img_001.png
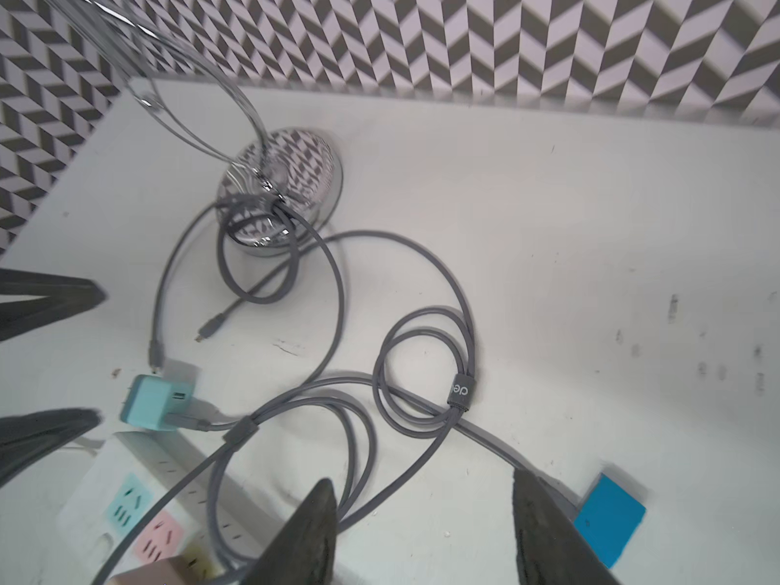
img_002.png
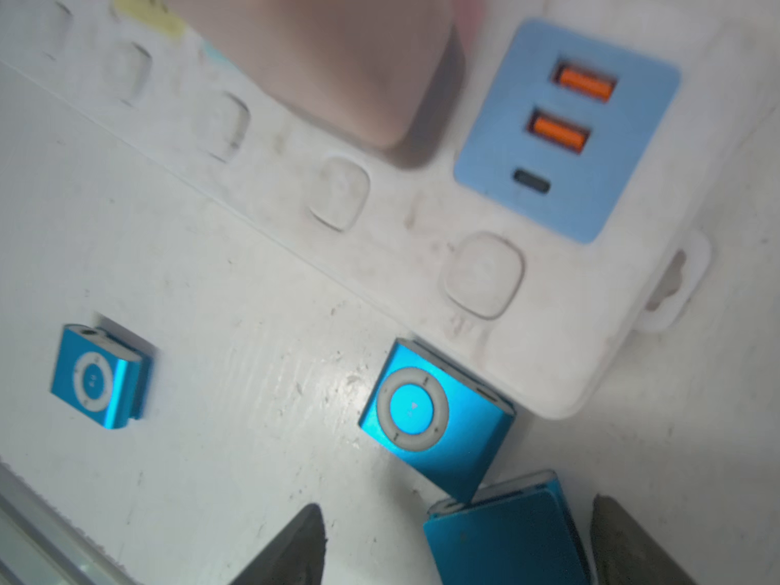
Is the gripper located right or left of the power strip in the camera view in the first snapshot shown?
right
